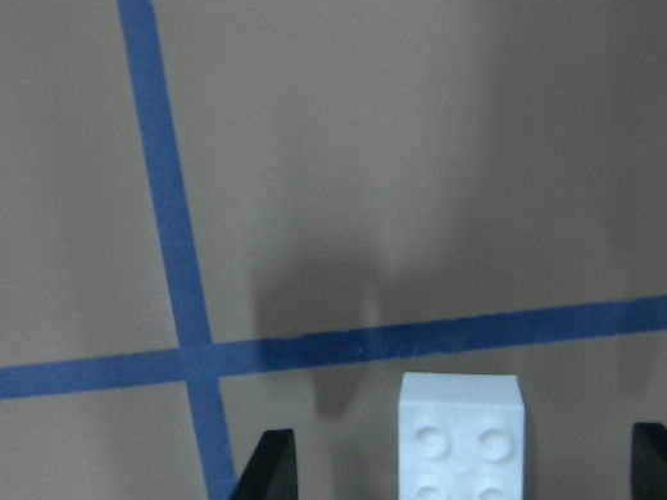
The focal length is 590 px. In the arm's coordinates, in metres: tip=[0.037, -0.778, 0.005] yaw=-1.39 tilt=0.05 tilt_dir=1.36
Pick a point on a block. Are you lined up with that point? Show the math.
Block: pixel (462, 466)
Where the gripper would land: (460, 443)
Offset right in the picture ≈ 0.000 m
Offset up in the picture ≈ -0.002 m
Picture right, in the arm's axes = (cos(yaw), sin(yaw)) = (cos(-1.39), sin(-1.39)) = (0.180, -0.984)
Picture up, in the arm's axes = (-sin(yaw), cos(yaw)) = (0.984, 0.180)
Move = offset right * picture right + offset up * picture up = 0.000 * (0.180, -0.984) + (-0.002) * (0.984, 0.180) = (-0.002, 0.000) m
Goal = tip + move = (0.037, -0.778) + (-0.002, 0.000) = (0.035, -0.778) m
Length of the move = sqrt((-0.002)^2 + 0.000^2) = 0.002 m
Lined up (within 0.02 m)? 0.002 < 0.02, so yes
